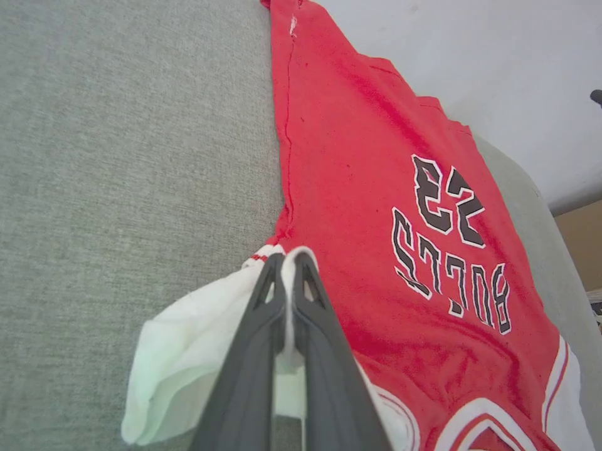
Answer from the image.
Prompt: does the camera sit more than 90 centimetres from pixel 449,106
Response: no

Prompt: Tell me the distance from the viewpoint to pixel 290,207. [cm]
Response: The camera sees pixel 290,207 at a depth of 17.6 centimetres.

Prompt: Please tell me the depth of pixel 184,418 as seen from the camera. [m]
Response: The camera is separated from pixel 184,418 by 0.109 metres.

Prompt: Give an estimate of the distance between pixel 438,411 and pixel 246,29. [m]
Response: Going straight from pixel 438,411 to pixel 246,29 covers 0.298 metres.

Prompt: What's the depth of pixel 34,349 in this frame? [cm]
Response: Pixel 34,349 sits 10.0 centimetres from the camera.

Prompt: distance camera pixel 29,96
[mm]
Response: Along the camera's viewing axis, pixel 29,96 is 128 millimetres out.

